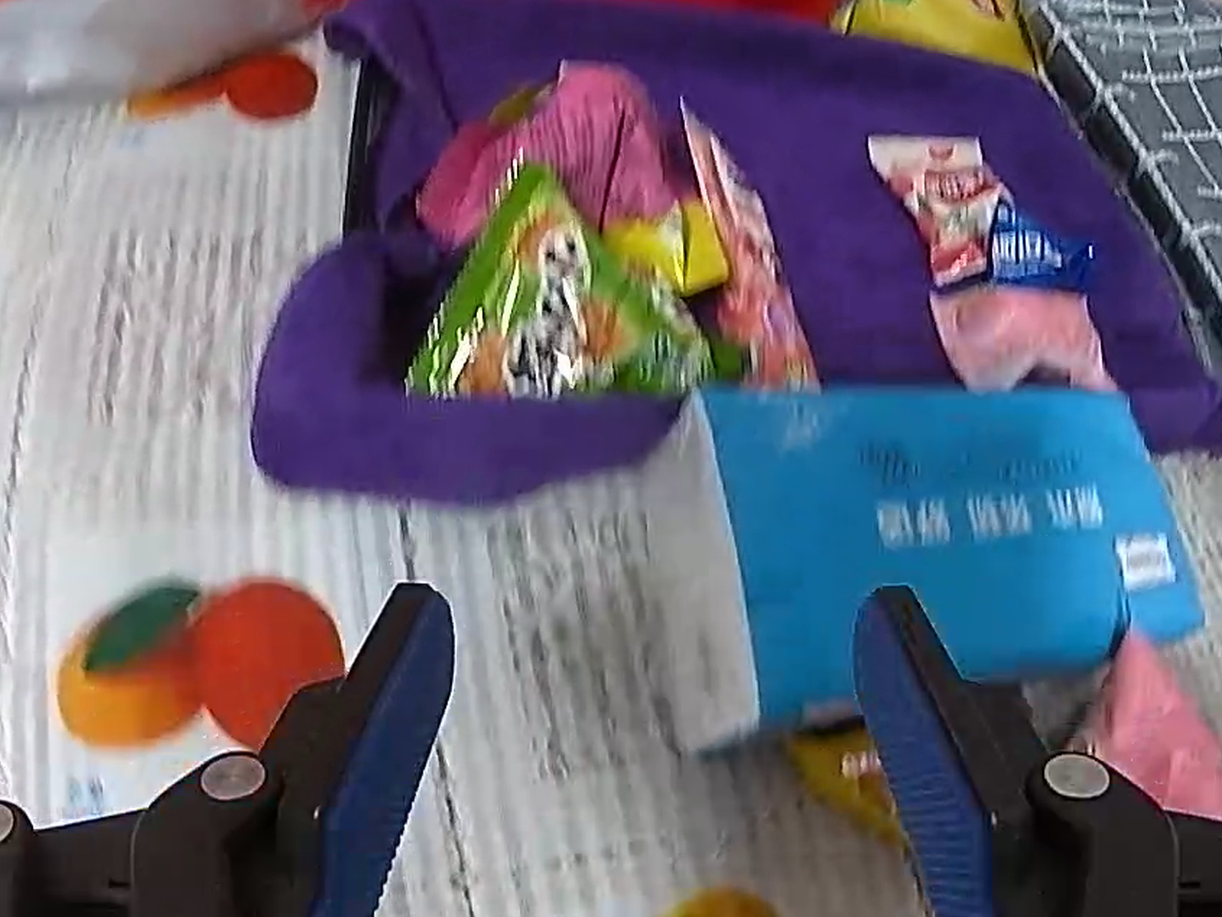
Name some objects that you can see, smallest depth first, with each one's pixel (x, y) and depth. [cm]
- yellow snack bag: [841, 767]; 21.3 cm
- blue box: [1034, 527]; 22.4 cm
- green snack bag: [539, 305]; 24.1 cm
- yellow snack bag: [683, 247]; 28.2 cm
- pink snack packet: [754, 309]; 29.0 cm
- pink snack packet: [997, 338]; 31.6 cm
- blue packet: [1020, 251]; 33.7 cm

